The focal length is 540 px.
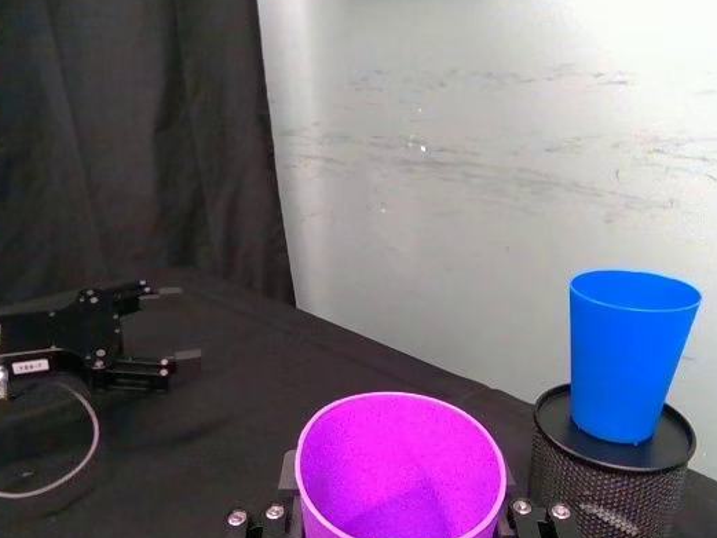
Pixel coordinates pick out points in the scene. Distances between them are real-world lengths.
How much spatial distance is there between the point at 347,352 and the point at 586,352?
1.118 ft

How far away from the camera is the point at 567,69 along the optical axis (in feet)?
2.229

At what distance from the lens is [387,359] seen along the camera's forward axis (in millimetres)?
577

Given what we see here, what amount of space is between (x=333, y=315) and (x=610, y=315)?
88.7cm

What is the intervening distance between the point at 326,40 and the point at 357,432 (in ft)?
2.970

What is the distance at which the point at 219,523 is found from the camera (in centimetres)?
35.9

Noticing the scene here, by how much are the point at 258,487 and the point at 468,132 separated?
59.1 cm

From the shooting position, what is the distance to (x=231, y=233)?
39.53 inches

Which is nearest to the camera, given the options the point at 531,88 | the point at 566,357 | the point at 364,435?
the point at 364,435

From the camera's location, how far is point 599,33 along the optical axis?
0.644 meters

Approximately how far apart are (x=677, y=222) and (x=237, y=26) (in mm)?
729

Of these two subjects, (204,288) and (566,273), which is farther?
(204,288)

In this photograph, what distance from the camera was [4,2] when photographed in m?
0.705

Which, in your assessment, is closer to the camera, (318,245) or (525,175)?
(525,175)

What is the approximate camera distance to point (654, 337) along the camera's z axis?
25.8 cm

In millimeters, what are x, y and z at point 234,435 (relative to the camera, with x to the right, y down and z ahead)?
(-105, 142, 454)

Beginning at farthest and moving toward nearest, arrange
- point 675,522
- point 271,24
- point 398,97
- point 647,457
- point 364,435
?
point 271,24
point 398,97
point 675,522
point 647,457
point 364,435

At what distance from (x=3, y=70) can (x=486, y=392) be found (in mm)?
734

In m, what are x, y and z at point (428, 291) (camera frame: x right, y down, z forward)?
(0.120, 0.038, 0.930)

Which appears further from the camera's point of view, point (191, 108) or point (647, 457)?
point (191, 108)

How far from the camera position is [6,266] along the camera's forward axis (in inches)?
30.16

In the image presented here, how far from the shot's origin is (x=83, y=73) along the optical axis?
783 mm

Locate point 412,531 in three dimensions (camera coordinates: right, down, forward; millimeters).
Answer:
(17, 83, 167)
